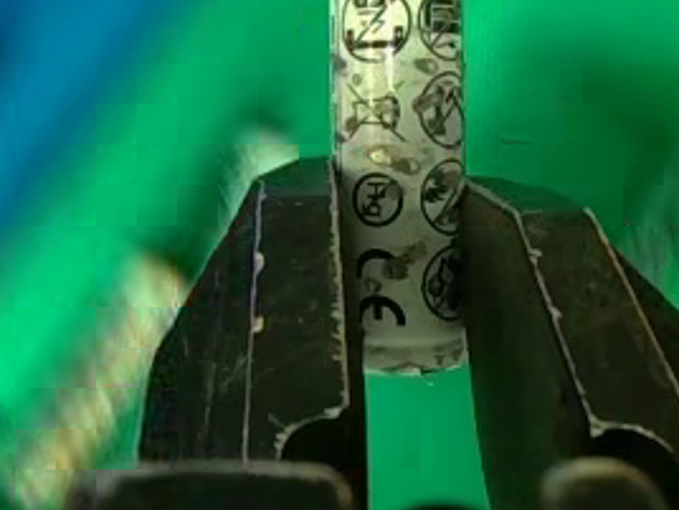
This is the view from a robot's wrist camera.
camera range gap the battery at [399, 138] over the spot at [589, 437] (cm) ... 3.4
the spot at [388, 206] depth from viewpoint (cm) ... 9.9
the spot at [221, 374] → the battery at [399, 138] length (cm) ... 4.0
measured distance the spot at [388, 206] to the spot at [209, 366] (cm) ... 3.6
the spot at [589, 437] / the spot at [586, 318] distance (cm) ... 1.1
